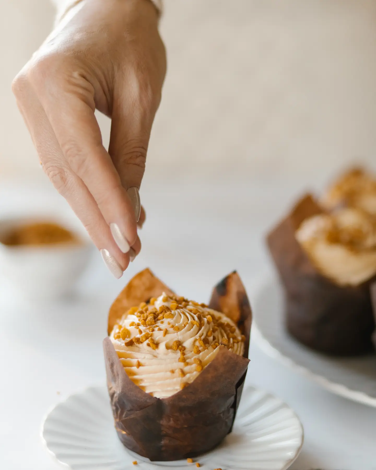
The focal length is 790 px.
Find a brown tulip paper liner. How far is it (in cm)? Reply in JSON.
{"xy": [191, 403], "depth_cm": 37.1}
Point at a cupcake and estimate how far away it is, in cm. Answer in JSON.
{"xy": [176, 366], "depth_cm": 37.8}
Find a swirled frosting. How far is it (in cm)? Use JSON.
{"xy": [172, 342], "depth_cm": 38.7}
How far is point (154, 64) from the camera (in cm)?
40.7
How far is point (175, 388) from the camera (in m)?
0.373
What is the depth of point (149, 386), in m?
0.376
